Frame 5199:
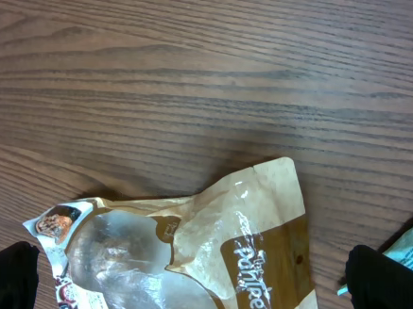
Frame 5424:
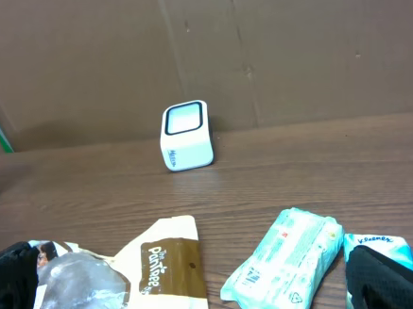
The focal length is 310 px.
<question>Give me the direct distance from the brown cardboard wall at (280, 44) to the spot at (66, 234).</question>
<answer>Around 48.7 centimeters, point to point.</answer>
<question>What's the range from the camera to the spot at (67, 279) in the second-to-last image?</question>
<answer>I'd estimate 24.3 centimeters.</answer>
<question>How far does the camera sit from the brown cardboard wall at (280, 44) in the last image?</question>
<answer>56.3 centimeters from the camera.</answer>
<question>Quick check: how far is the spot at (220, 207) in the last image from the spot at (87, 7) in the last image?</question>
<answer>Roughly 54.3 centimeters in a straight line.</answer>
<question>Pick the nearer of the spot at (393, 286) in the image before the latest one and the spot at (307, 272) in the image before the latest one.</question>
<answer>The spot at (393, 286) in the image before the latest one is closer.</answer>
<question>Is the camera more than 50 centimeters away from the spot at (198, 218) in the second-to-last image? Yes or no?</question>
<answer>No</answer>
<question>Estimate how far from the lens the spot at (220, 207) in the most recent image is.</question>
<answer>Close to 42.9 centimeters.</answer>
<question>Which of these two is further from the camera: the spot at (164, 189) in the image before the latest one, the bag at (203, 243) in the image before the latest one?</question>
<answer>That would be the spot at (164, 189) in the image before the latest one.</answer>
